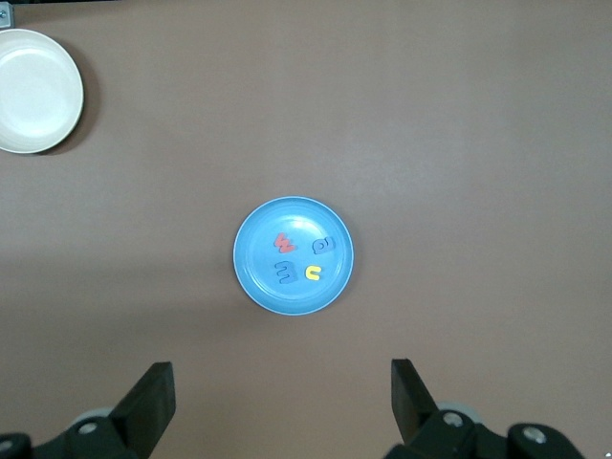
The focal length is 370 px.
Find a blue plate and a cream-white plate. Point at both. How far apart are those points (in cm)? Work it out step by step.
Blue plate: pixel (294, 244), depth ≈ 62.5 cm
Cream-white plate: pixel (41, 83), depth ≈ 61.4 cm
Difference in the image plane ≈ 50.1 cm
Depth difference = 62.5 - 61.4 = 1.1 cm
Total distance = √(difference in the image plane² + depth difference²) = √(50.1² + 1.1²) = 50.1 cm
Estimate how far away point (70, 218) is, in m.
0.632
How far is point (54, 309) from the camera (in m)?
0.642
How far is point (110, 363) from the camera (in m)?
0.647
